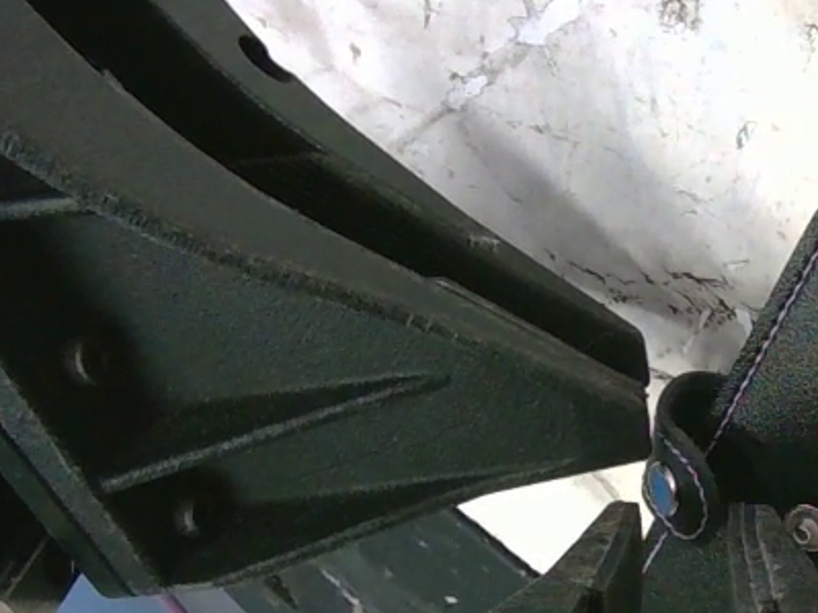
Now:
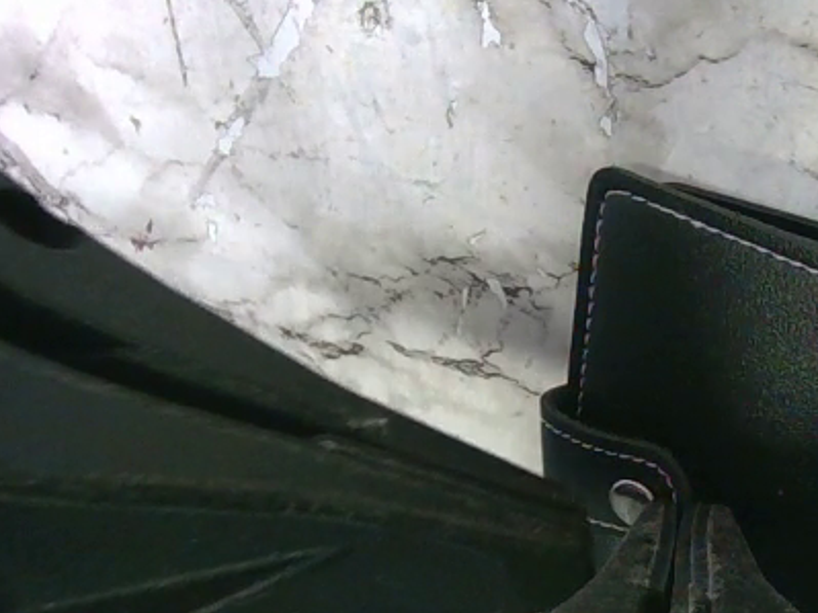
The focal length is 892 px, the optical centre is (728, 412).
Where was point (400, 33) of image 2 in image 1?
[706, 38]
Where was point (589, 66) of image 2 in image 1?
out of view
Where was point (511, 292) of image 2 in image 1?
hidden
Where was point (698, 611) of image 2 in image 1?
on the gripper
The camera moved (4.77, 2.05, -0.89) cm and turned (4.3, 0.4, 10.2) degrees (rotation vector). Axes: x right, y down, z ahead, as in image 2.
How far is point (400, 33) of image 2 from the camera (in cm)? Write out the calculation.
In image 1: (706, 38)
Lens distortion: small
Corrected for the turn = (706, 38) rotated by (-4.3, -0.4, -10.2) degrees = (642, 124)
Disparity in x = 642 - 400 = 242 px
Pixels from centre = 642 - 728 = -86 px
Depth = (focal length * move right - pixels from centre * move ahead) / disparity = (892 * 4.77 - (-86) * (-0.89)) / 242 = (4254.84 - 76.54) / 242 = 4178.3 / 242 = 17.3 cm
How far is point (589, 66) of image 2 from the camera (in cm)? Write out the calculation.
In image 1: out of view, so can't triangulate
Depth by eye: about 15.3 cm
